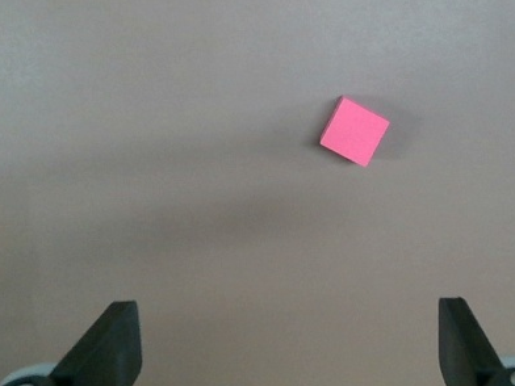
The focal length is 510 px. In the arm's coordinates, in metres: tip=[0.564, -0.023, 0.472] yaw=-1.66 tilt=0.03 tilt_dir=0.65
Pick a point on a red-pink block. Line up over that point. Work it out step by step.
Red-pink block: at (354, 133)
Going straight down, the gripper lands at: (318, 133)
Offset right in the image ≈ 0.042 m
Offset up in the image ≈ 0.007 m
Image right, in the arm's axes = (cos(yaw), sin(yaw)) = (cos(-1.66), sin(-1.66)) = (-0.089, -0.996)
Image up, in the arm's axes = (-sin(yaw), cos(yaw)) = (0.996, -0.089)
Move = offset right × image right + offset up × image up = 0.042 × (-0.089, -0.996) + 0.007 × (0.996, -0.089) = (0.003, -0.042) m
New position = tip + move = (0.564, -0.023) + (0.003, -0.042) = (0.567, -0.065) m
Length of the move = √(0.003² + (-0.042)²) = 0.042 m
Lined up before moving (within 0.02 m)? 0.042 ≥ 0.02, so no
